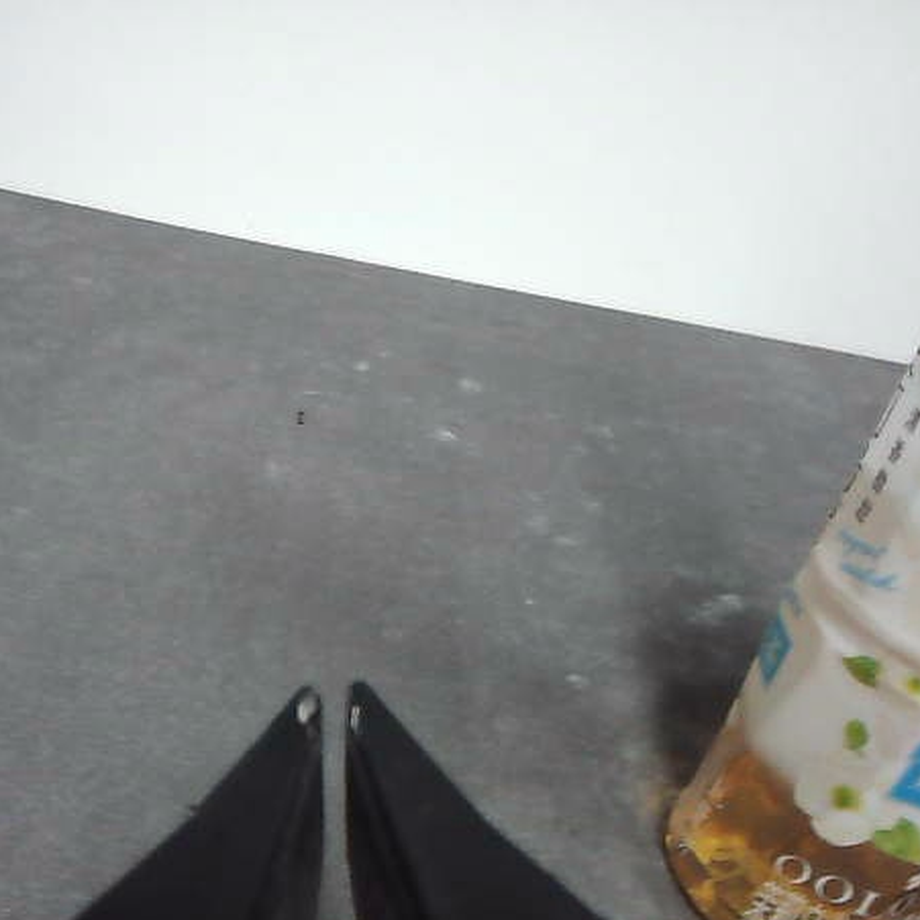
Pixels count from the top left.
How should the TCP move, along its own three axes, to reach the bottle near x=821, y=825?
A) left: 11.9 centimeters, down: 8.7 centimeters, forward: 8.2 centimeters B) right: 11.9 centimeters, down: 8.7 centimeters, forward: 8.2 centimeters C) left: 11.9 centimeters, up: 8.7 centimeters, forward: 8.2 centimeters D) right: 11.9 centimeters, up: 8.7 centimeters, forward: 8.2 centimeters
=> B
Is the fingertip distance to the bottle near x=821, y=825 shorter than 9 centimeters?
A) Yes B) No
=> B
